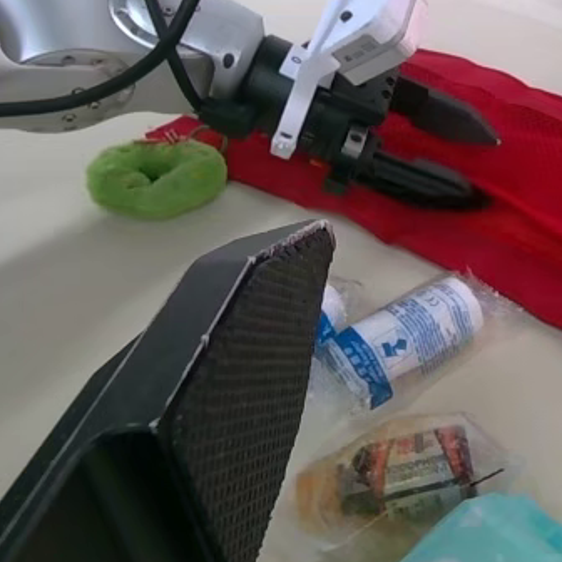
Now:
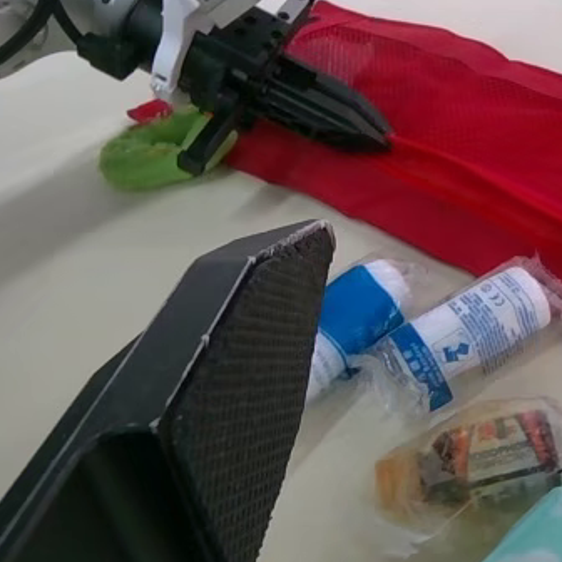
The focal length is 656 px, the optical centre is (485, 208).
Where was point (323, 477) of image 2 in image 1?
hidden
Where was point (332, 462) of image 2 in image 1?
hidden
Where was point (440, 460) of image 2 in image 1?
[356, 473]
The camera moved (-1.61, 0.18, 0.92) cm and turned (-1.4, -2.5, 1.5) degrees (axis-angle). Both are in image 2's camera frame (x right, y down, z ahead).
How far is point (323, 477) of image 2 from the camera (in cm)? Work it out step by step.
In image 1: hidden, so can't triangulate
Depth ~ 22.6 cm
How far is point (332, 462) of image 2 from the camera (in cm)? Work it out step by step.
In image 1: hidden, so can't triangulate
Depth ~ 23.1 cm
